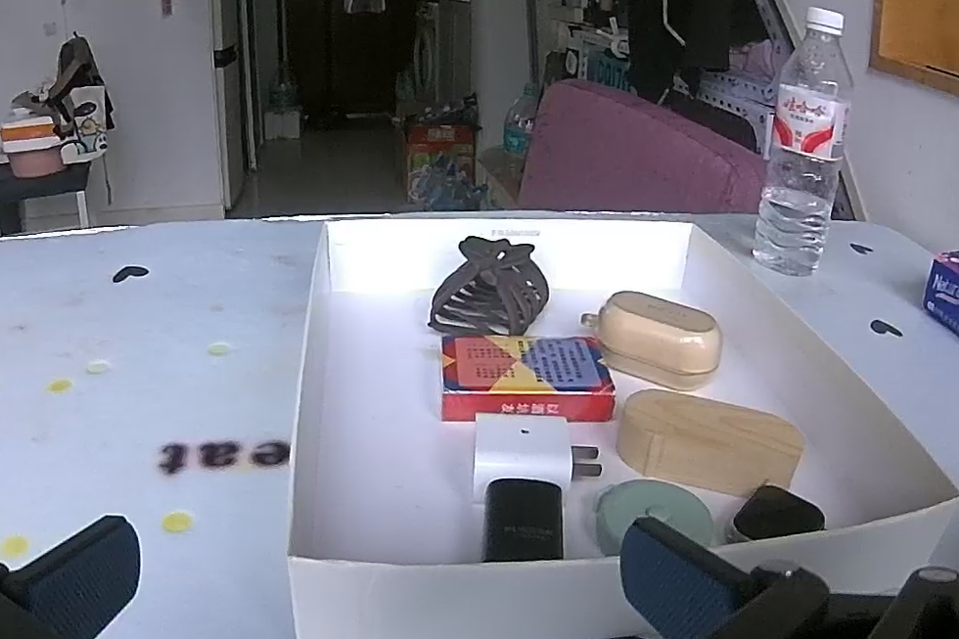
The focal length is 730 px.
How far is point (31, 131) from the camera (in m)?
1.861
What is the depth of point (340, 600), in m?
0.216
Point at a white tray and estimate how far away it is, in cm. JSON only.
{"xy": [389, 572], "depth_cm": 20.9}
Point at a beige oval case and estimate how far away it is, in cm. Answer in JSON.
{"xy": [666, 342], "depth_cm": 36.3}
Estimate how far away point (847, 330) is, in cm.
44.5
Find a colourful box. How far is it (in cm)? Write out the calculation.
Location: (487, 374)
Opposite edges: (443, 378), (612, 379)
Size in the image = sqrt((612 - 443)^2 + (379 - 378)^2) = 169 px
Physical size: about 8.5 cm
Depth = focal length * physical size / size in the image = 730 * 8.5 / 169 = 36.7 cm
